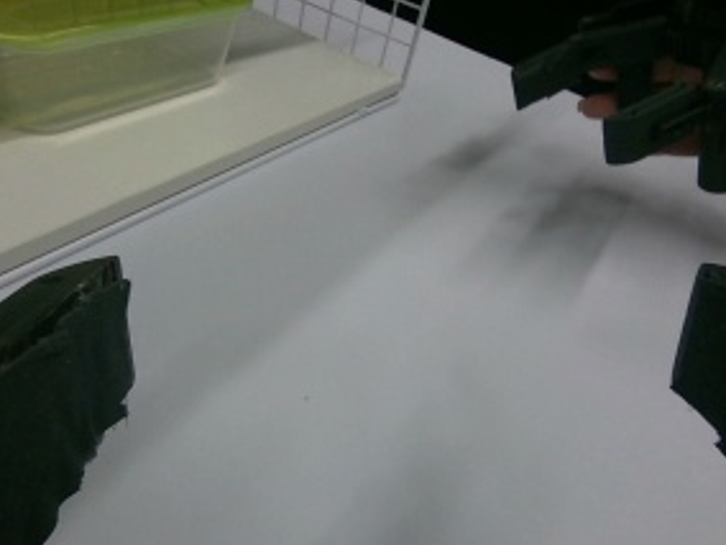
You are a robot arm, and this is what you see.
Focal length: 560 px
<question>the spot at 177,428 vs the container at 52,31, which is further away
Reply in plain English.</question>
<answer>Looking at the spot at 177,428 and the container at 52,31, the one further back is the container at 52,31.</answer>
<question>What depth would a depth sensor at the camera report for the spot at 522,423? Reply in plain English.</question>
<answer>The z-distance from the camera to the spot at 522,423 is 0.208 metres.</answer>
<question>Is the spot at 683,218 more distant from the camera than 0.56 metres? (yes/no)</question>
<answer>no</answer>
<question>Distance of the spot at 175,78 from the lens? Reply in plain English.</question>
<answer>The camera depth at the spot at 175,78 is 0.290 metres.</answer>
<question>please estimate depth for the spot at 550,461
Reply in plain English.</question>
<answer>The camera is separated from the spot at 550,461 by 0.198 metres.</answer>
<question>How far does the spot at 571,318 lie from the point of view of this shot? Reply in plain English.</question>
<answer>In this image, the depth of the spot at 571,318 is roughly 0.263 metres.</answer>
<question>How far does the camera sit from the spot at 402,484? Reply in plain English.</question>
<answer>Measured from the camera, the spot at 402,484 is 0.178 metres away.</answer>
